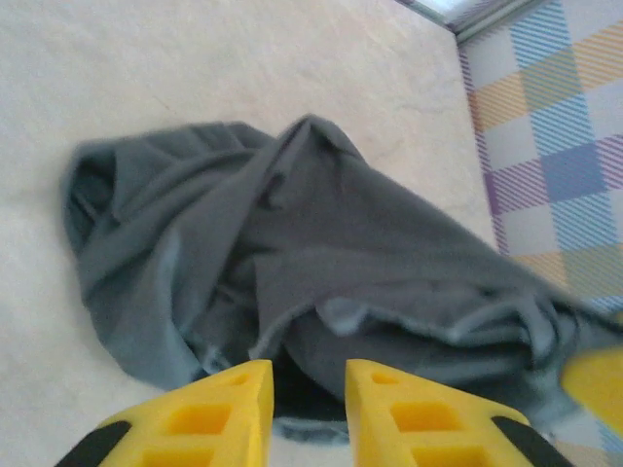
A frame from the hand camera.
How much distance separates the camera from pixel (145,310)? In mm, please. Somewhere near 230 mm.
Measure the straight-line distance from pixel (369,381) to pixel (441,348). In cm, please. Best guess: 12.3 cm.
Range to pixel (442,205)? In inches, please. Pixel (442,205) sits about 23.6 in away.
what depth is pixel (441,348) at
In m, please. Depth: 0.184 m.
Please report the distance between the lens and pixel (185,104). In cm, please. 34.6 cm or so.
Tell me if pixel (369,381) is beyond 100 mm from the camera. no
